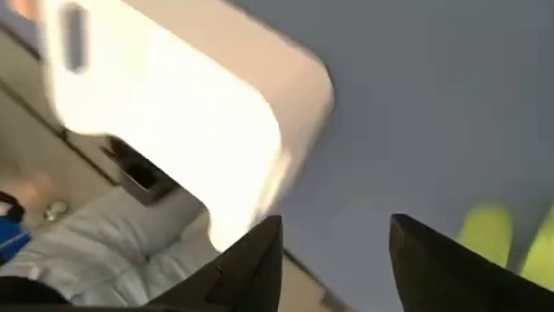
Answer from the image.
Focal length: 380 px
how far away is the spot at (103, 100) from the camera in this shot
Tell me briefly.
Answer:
I'd estimate 0.337 metres.
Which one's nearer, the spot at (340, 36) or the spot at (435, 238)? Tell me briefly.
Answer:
Going with the spot at (435, 238).
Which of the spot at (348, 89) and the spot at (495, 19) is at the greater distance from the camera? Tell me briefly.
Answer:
the spot at (348, 89)
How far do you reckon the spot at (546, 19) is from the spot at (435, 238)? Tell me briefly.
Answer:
I get 0.158 metres.
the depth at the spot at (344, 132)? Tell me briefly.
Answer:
The camera is 0.275 metres from the spot at (344, 132).
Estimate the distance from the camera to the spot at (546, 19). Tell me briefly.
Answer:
About 0.177 metres.
